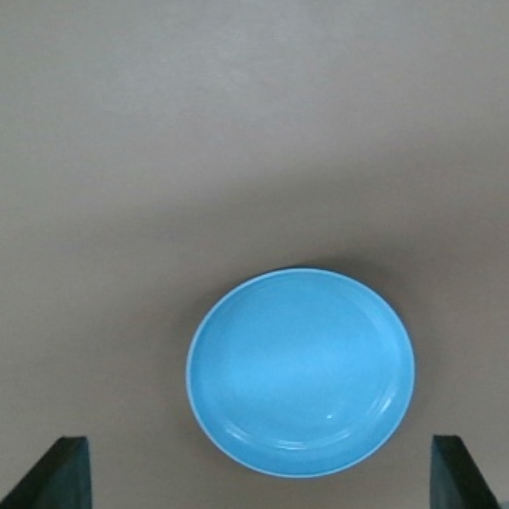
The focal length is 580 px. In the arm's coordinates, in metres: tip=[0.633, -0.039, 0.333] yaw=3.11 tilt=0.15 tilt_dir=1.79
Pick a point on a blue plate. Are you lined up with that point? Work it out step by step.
Blue plate: pixel (302, 357)
Where the gripper would land: (270, 210)
Offset right in the picture ≈ 0.025 m
Offset up in the picture ≈ -0.134 m
Picture right, in the arm's axes = (cos(yaw), sin(yaw)) = (cos(3.11), sin(3.11)) = (-1.000, 0.032)
Picture up, in the arm's axes = (-sin(yaw), cos(yaw)) = (-0.032, -1.000)
Move = offset right × picture right + offset up × picture up = 0.025 × (-1.000, 0.032) + (-0.134) × (-0.032, -1.000) = (-0.021, 0.135) m
Goal = tip + move = (0.633, -0.039) + (-0.021, 0.135) = (0.612, 0.096) m
Length of the move = √((-0.021)² + 0.135²) = 0.137 m
Lined up (within 0.02 m)? 0.137 ≥ 0.02, so no
